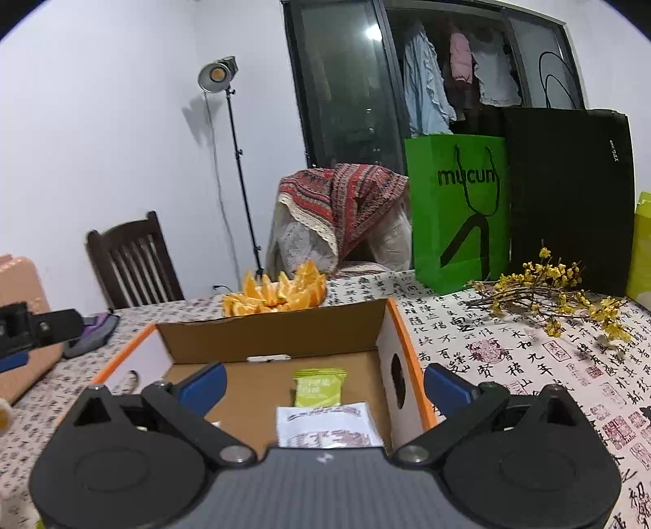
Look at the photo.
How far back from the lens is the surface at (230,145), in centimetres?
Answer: 151.3 cm.
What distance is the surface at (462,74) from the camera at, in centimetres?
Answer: 180.1 cm.
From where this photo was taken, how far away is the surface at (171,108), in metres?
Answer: 1.198 m.
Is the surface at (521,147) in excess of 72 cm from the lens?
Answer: No.
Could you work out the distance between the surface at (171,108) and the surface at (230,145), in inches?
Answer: 16.7 in.
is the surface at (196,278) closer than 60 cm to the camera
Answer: No.
